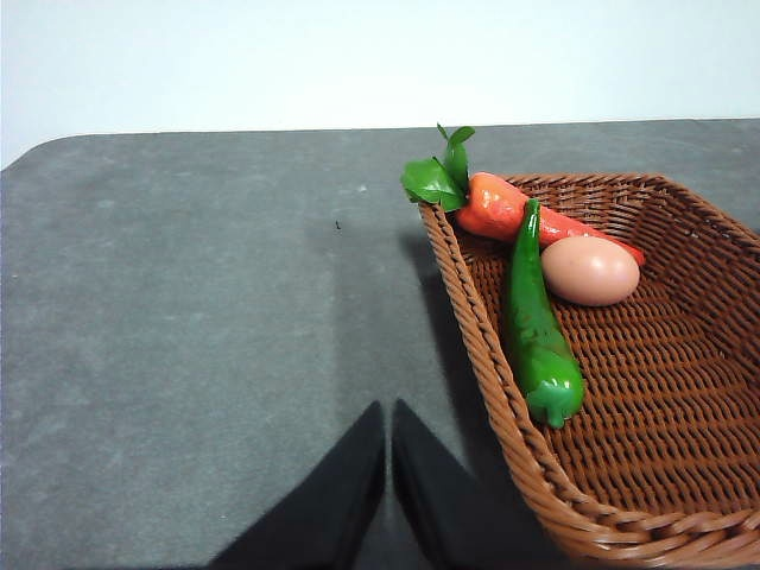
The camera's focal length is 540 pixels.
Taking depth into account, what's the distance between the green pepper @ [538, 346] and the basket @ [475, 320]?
about 1.6 inches
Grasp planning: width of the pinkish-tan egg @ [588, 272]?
about 2.3 inches
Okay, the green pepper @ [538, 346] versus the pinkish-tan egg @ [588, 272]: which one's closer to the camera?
the green pepper
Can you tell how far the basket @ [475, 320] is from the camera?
about 10.0 inches
